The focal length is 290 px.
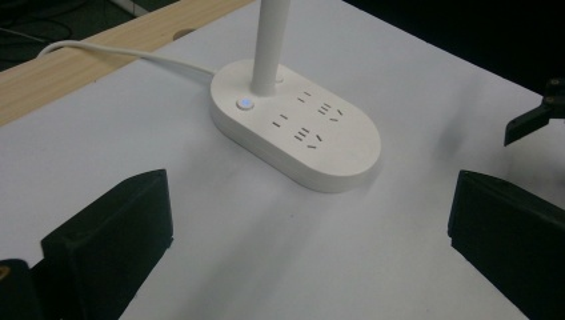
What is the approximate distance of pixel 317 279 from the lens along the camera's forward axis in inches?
8.70

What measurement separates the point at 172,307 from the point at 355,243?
0.15 meters

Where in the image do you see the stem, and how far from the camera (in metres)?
[269, 40], 0.234 metres

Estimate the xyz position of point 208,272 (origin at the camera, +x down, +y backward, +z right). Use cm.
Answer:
(8.2, -21.0, -5.4)

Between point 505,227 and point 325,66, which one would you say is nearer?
point 505,227

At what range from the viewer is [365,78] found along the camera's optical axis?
0.38 meters

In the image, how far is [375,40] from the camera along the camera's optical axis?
43.5 centimetres

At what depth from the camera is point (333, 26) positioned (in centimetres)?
43.8

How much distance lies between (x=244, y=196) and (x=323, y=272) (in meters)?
0.09

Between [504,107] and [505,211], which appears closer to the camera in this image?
[505,211]

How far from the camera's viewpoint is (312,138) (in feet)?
0.86

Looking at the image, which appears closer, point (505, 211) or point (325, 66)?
point (505, 211)

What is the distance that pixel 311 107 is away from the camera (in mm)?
285

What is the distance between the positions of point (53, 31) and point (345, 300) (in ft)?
6.04

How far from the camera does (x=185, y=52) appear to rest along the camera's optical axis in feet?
1.14

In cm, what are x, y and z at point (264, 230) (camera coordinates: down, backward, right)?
(5.7, -23.6, -1.5)

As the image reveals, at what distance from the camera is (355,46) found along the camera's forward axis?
418mm

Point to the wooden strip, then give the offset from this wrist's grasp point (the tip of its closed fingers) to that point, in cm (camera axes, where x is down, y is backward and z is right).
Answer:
(88, 64), offset (-12.0, -22.5, -23.9)
